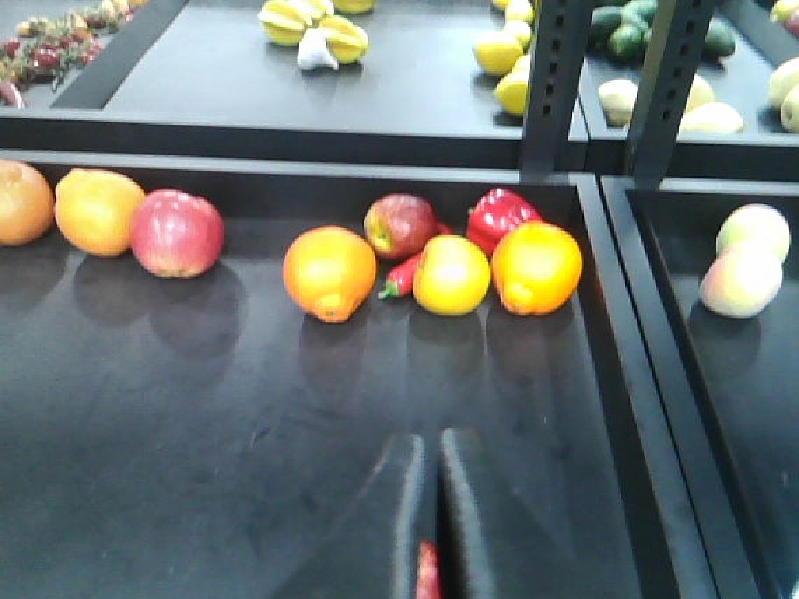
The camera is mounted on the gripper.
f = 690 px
(1) Find the true width of the orange seen at (330, 262).
(A) 0.667 m
(B) 0.342 m
(C) 0.175 m
(D) 0.090 m
Solution: (D)
(2) Estimate the camera's range to the orange seen at (330, 262).
(A) 0.314 m
(B) 0.145 m
(C) 0.679 m
(D) 1.468 m
Solution: (C)
